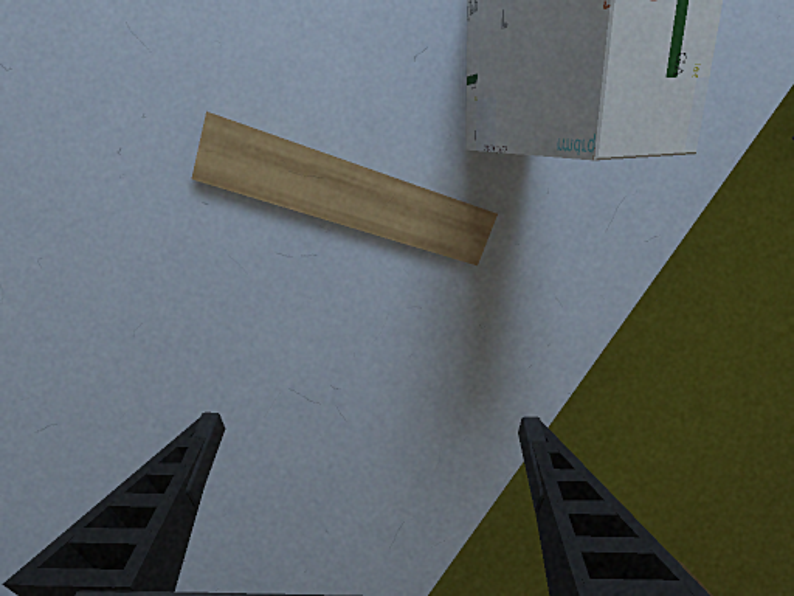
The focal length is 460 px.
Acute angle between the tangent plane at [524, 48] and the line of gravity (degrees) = 0°
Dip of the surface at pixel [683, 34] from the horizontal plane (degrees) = 0°
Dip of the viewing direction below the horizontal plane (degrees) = 66°
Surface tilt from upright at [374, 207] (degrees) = 90°
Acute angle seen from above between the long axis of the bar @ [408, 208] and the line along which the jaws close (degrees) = 19°
